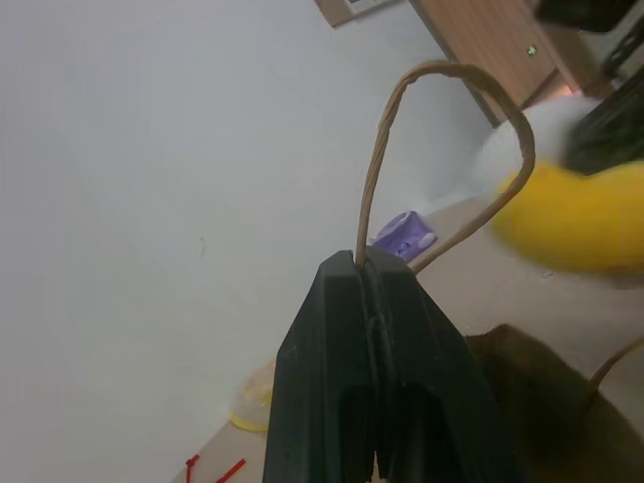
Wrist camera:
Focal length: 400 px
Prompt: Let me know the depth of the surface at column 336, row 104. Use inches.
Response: 35.1 in.

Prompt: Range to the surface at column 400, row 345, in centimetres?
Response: 6.2 cm.

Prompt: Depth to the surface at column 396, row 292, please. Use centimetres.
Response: 7.2 cm.

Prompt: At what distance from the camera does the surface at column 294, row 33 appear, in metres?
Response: 0.879 m.

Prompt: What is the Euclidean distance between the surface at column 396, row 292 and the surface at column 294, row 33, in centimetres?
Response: 93.8 cm.

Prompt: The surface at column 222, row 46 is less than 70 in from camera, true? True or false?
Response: True.

